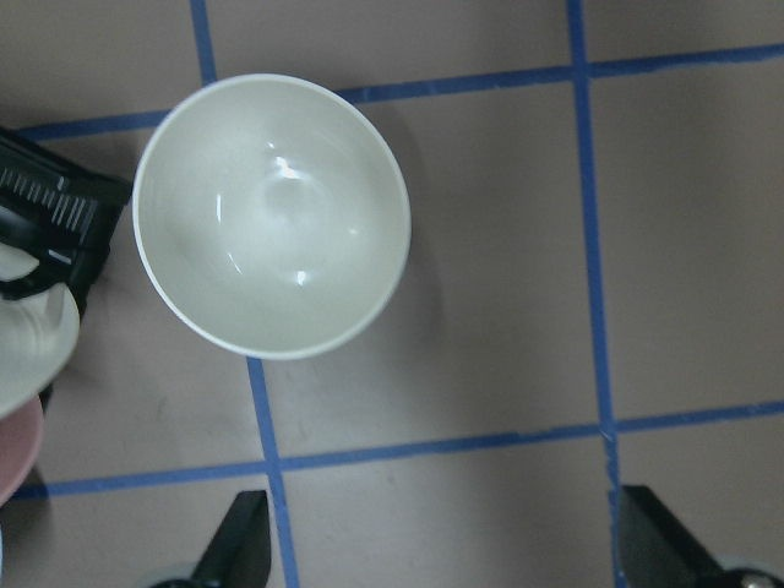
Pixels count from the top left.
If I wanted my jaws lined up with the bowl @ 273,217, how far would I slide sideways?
Roughly 9.5 cm to the left.
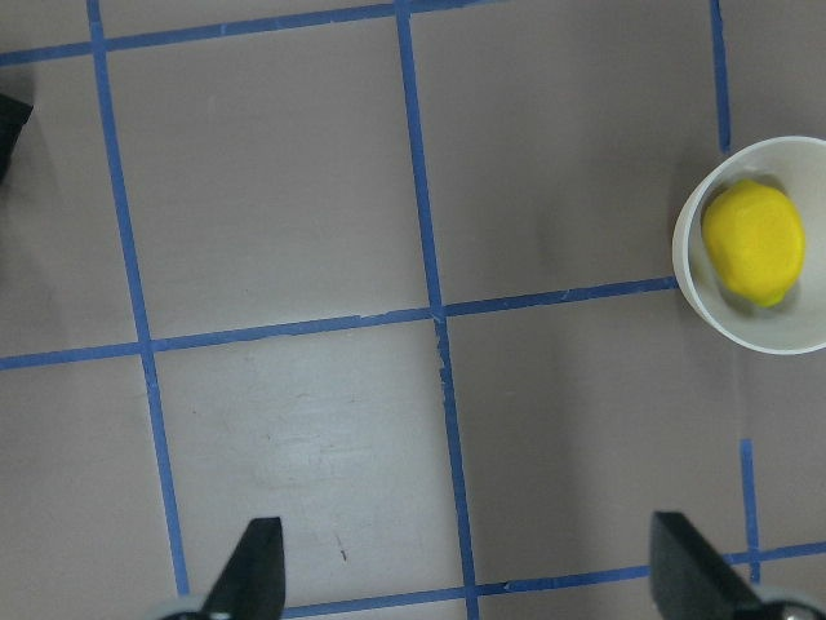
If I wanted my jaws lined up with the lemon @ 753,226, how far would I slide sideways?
Roughly 22.6 cm to the right.
